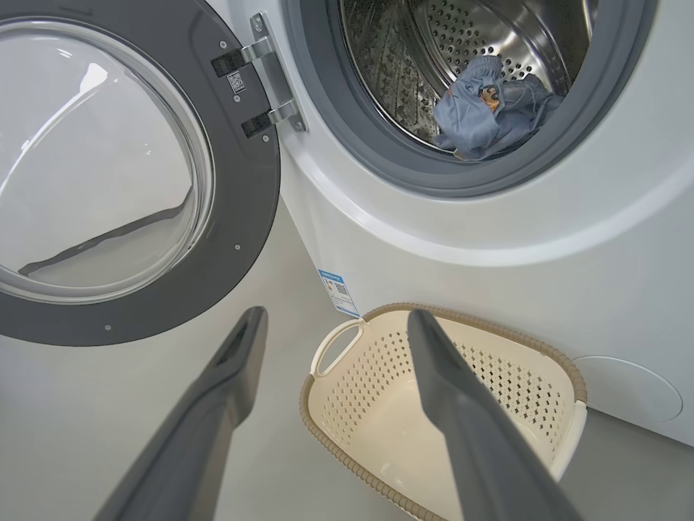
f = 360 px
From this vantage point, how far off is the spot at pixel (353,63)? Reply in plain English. The estimated depth of the spot at pixel (353,63) from the camera is 437 millimeters.
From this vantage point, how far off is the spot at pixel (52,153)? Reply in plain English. The estimated depth of the spot at pixel (52,153) from the camera is 337 millimeters.
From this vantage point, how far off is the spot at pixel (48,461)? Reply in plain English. The estimated depth of the spot at pixel (48,461) from the camera is 645 millimeters.
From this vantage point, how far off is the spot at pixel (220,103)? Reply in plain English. The estimated depth of the spot at pixel (220,103) from the camera is 396 millimeters.
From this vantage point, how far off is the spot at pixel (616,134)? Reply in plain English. The estimated depth of the spot at pixel (616,134) from the camera is 252 millimeters.
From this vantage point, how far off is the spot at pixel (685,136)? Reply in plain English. The estimated depth of the spot at pixel (685,136) from the camera is 224 millimeters.
